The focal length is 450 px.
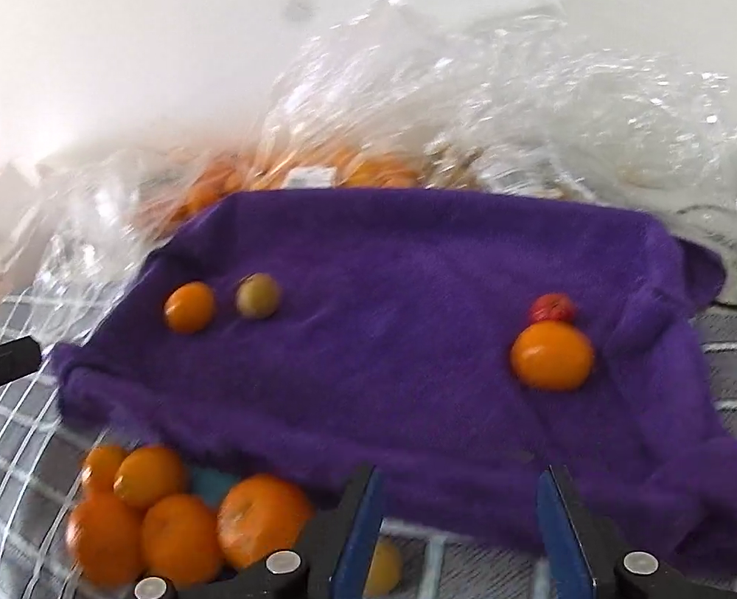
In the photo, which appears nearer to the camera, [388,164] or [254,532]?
[254,532]

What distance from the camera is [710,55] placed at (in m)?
0.289

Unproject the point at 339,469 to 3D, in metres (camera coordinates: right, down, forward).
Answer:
(-0.012, 0.062, 0.160)

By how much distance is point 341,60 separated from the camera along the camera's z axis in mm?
366

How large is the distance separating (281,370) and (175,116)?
415 millimetres

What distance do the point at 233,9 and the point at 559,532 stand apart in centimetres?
51.6

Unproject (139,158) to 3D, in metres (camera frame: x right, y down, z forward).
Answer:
(-0.241, -0.149, 0.413)

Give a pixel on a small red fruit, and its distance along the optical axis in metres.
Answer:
[552,305], 0.219 metres

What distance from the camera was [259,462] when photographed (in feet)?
0.589

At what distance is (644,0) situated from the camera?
286 millimetres

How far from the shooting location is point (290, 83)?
1.296ft

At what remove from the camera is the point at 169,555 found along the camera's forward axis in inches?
5.91

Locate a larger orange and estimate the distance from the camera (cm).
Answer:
[552,355], 18.8 cm

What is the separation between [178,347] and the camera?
0.278 m

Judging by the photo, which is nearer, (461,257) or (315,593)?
(315,593)

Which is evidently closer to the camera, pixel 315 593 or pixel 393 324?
pixel 315 593

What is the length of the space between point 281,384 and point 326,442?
3.07 inches

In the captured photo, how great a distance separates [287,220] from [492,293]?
17.4cm

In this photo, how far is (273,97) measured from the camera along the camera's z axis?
1.326ft
